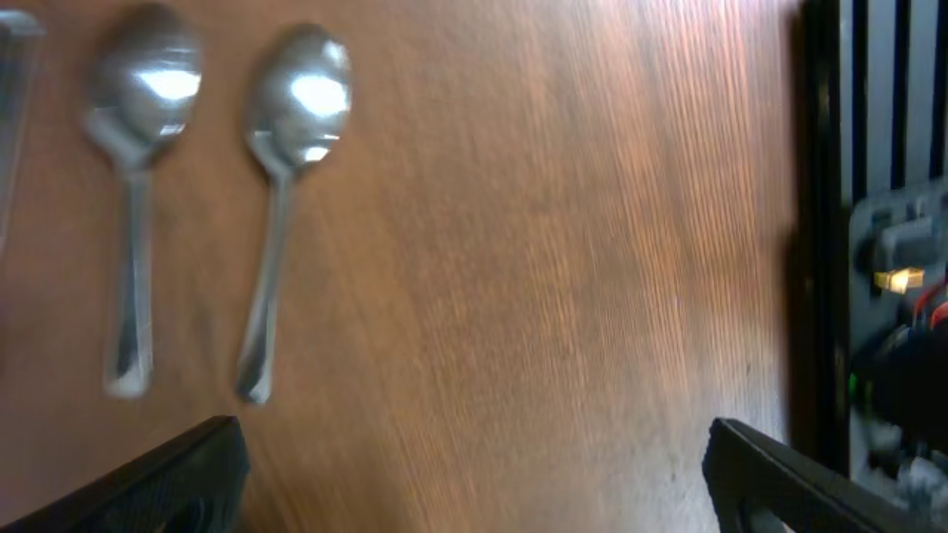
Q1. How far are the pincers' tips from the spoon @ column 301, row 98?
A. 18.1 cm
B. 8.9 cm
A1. A

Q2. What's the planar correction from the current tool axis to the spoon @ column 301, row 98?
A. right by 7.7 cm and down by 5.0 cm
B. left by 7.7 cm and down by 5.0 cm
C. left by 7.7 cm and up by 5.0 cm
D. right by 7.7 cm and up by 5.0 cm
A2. C

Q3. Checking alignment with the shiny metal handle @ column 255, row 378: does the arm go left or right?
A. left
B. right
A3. A

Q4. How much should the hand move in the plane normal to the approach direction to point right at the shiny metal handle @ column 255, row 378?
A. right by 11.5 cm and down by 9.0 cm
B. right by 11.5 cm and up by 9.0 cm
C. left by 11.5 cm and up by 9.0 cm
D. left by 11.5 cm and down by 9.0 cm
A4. D

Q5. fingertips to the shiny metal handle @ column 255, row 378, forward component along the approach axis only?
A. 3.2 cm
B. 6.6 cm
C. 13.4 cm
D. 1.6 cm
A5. C

